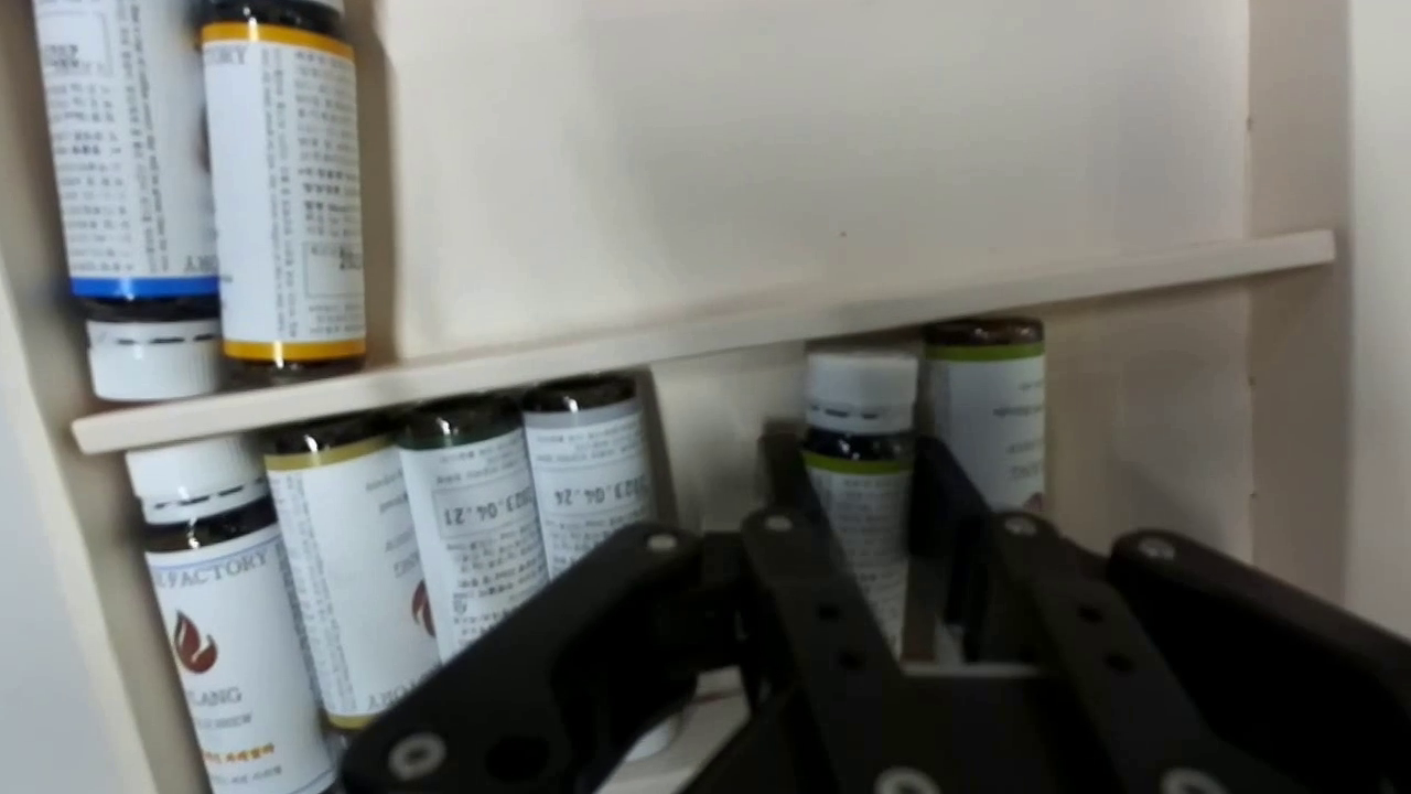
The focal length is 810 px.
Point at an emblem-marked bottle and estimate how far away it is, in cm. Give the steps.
Position in the image: (331, 459)
Endpoints: (294, 584), (419, 556)
Span in pixels = √((419 − 294)² + (584 − 556)²) = 128 px
Actual span ≈ 2.3 cm
Distance = focal length × actual span / span in pixels = 810 × 2.3 / 128 = 14.6 cm
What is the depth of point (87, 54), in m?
0.135
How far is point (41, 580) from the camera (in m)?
0.170
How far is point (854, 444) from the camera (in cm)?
15.7
